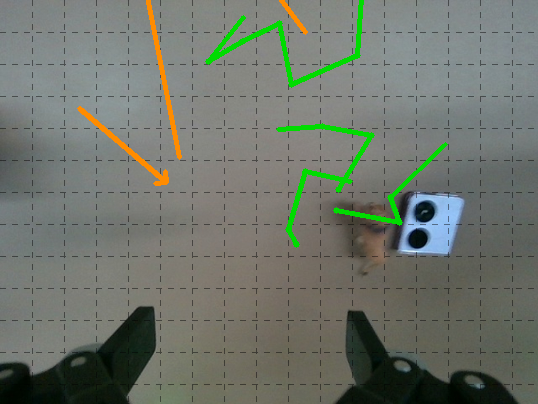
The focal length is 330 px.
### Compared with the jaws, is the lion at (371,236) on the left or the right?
right

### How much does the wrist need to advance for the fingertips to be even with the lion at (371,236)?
250 mm

